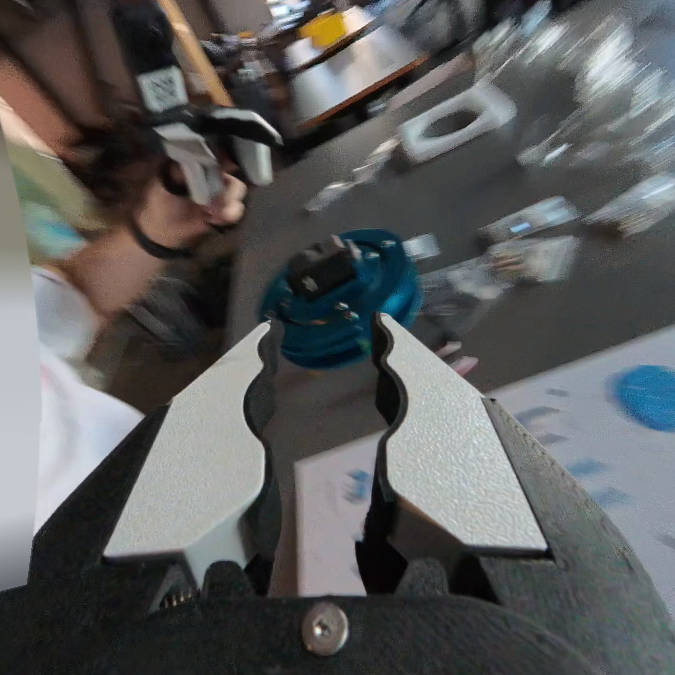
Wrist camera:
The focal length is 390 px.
> Looking at this photo, is the assembly @ 339,308 or the surface at 551,587 farther from where the picture was taken?
the assembly @ 339,308
> Seen from the camera, which is farther off, the surface at 530,228 or the surface at 321,133?
the surface at 321,133
> which one closer to camera, the surface at 184,266 or the surface at 192,580?
the surface at 192,580
> How much distance separates the camera from the surface at 340,577? No need to be exact.
around 214 millimetres
> What distance is the surface at 298,194 from the camera at? No need to be exact.
around 616 millimetres
